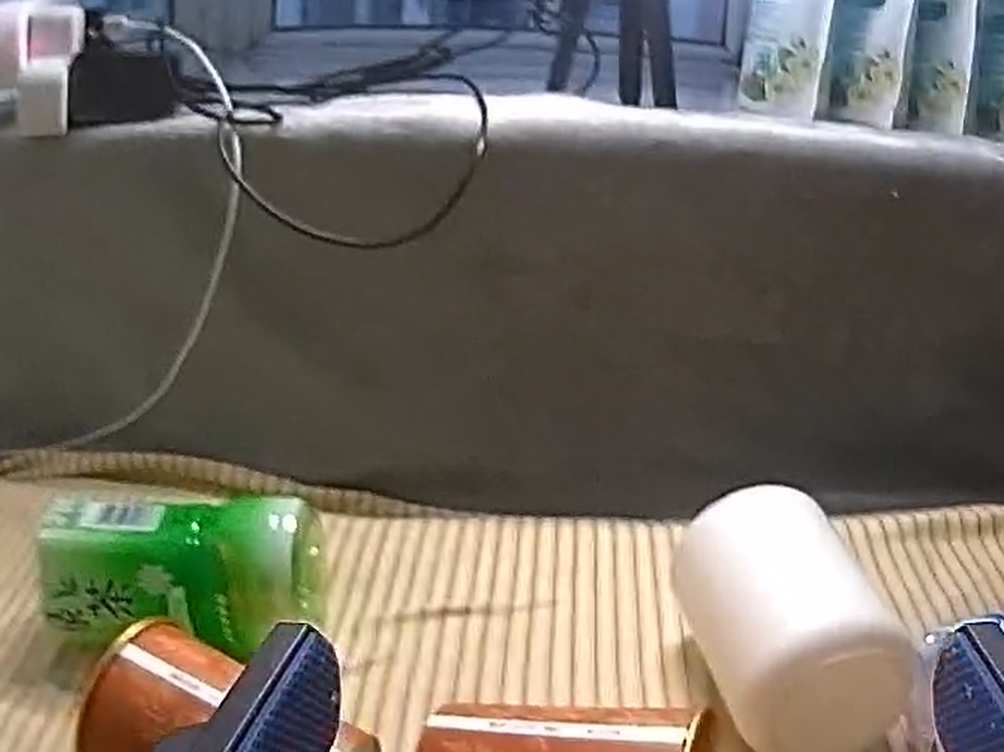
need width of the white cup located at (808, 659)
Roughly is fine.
approx. 0.06 metres
